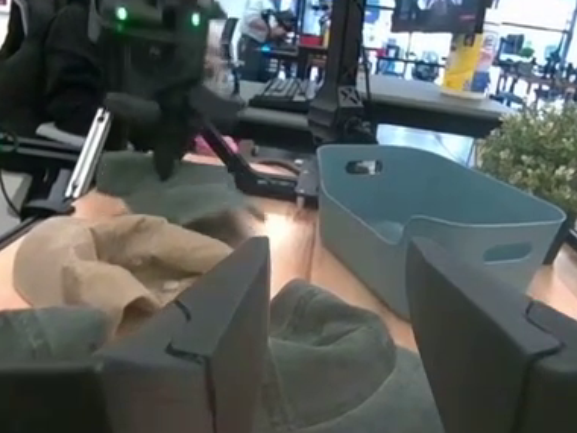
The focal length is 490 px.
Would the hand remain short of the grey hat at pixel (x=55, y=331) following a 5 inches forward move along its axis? yep
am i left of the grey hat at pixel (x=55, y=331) nope
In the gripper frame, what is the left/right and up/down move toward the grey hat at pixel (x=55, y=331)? left: 7.0 inches; down: 6.5 inches
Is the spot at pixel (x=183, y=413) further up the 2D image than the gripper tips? nope
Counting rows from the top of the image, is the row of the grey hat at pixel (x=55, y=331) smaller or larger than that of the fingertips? larger
